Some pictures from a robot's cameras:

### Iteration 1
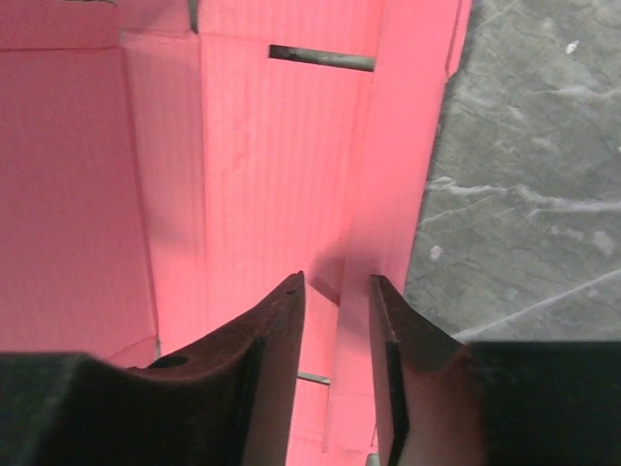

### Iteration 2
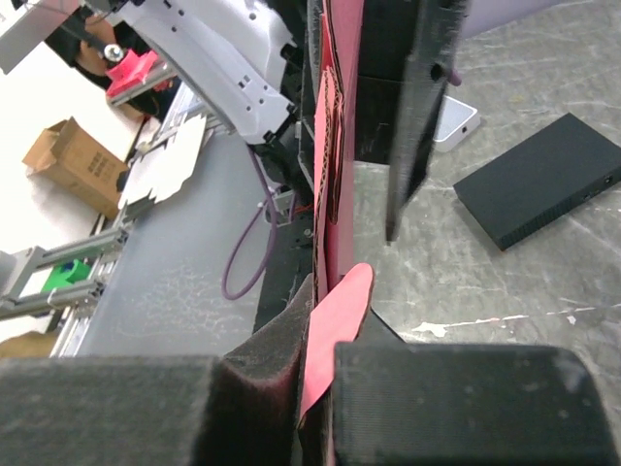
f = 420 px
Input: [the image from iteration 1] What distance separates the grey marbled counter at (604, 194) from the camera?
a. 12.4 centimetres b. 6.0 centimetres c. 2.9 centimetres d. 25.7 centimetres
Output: a.
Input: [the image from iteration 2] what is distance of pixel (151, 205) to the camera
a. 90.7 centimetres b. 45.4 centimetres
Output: a.

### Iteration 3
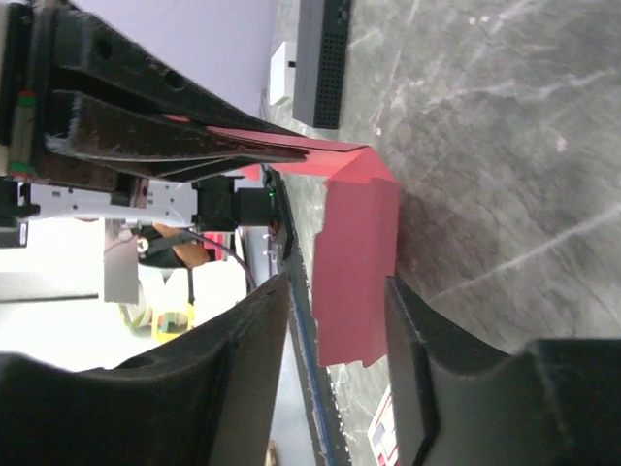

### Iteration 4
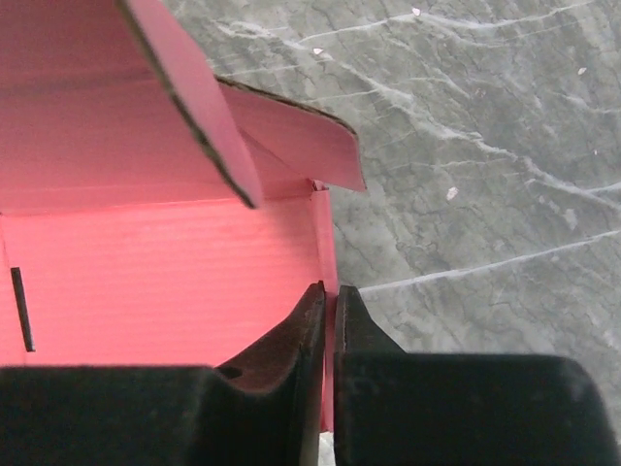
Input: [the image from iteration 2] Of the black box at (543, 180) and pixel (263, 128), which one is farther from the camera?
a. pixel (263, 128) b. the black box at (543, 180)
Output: a.
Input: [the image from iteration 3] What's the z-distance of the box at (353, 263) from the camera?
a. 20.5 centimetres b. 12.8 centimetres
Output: a.

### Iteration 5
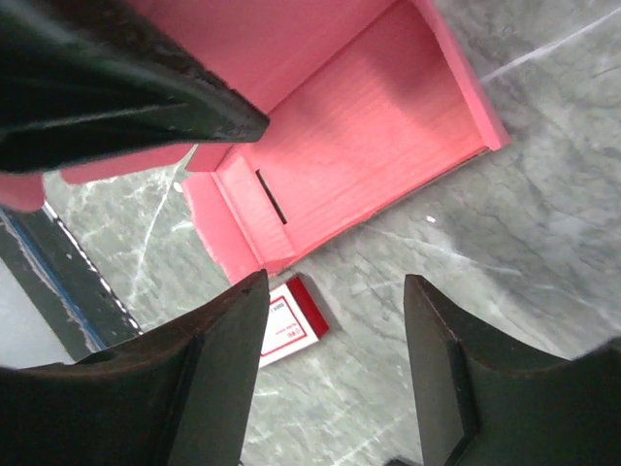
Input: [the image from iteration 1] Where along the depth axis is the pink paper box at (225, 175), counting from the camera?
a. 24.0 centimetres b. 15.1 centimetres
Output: b.
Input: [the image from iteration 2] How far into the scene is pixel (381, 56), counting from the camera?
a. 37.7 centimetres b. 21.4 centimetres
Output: b.
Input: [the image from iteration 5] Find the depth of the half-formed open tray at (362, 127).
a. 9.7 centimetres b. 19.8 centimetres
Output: b.
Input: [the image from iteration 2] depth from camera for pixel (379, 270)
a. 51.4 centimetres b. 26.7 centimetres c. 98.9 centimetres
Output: a.
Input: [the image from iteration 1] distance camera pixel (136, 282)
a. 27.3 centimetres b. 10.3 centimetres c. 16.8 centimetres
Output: c.
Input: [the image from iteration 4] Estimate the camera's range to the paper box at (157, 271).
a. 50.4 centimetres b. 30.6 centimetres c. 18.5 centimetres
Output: c.
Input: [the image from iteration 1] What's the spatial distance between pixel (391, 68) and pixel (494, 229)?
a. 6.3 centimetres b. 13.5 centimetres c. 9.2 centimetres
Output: a.
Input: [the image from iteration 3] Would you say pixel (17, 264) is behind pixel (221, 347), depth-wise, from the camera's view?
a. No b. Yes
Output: b.
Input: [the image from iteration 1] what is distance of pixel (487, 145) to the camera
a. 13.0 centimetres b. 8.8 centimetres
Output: a.
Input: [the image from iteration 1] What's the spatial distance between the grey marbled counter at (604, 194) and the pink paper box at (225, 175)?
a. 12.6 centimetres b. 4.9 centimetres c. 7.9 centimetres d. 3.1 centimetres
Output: a.
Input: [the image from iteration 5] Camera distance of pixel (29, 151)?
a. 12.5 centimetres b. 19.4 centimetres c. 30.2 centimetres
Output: a.
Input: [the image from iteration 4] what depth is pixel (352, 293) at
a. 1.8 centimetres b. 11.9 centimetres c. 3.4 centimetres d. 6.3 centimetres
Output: b.
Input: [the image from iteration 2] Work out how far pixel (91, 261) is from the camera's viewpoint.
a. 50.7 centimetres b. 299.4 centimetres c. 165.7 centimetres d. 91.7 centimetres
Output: d.
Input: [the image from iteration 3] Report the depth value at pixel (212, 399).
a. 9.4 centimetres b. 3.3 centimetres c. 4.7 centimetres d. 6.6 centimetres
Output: d.
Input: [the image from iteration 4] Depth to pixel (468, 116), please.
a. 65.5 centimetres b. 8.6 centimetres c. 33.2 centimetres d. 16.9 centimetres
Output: d.
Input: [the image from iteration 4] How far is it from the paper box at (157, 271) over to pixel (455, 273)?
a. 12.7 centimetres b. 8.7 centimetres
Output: a.
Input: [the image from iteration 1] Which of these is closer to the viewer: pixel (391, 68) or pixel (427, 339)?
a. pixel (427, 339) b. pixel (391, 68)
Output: a.
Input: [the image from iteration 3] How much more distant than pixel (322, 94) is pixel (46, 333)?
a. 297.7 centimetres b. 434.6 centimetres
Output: a.
